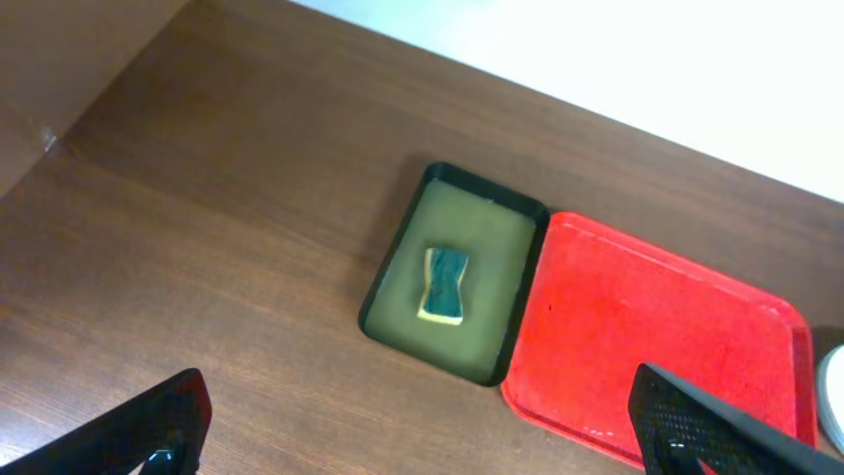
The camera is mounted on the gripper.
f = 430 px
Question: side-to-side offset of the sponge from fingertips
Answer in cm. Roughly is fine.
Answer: right 2 centimeters

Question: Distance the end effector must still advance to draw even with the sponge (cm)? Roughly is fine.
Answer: 36 centimeters

